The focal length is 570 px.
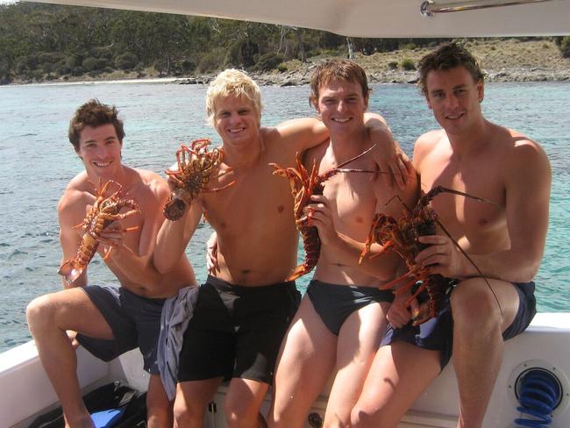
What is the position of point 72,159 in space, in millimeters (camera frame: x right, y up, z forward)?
(-7353, 1895, 19812)

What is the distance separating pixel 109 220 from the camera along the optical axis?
8.89 ft

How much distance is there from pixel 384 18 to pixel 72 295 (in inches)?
81.7

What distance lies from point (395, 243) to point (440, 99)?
2.39 ft

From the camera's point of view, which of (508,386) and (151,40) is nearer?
(508,386)

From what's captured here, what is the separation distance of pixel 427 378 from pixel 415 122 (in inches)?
726

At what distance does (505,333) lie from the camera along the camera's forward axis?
2420 mm

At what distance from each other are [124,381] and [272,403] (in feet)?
4.10

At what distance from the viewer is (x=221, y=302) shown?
290 centimetres

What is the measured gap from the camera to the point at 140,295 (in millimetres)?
3066

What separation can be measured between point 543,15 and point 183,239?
1843mm

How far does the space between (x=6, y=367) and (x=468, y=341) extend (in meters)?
2.24

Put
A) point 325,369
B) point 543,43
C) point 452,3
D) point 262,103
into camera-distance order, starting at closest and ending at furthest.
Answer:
point 452,3
point 325,369
point 262,103
point 543,43

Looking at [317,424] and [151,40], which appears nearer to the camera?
[317,424]

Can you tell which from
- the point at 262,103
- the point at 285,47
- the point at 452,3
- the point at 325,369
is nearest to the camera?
the point at 452,3

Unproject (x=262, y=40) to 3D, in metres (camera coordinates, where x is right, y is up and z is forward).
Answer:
(-0.95, 7.39, 24.44)

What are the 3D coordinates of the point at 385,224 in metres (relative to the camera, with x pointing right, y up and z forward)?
(0.40, -0.04, 2.29)

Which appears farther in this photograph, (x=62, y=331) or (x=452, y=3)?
(x=62, y=331)

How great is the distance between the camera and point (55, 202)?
15.2 m

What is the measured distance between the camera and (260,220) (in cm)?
300

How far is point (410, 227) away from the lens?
223cm

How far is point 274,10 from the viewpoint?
2129 millimetres

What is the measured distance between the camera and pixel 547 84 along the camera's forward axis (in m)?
29.3
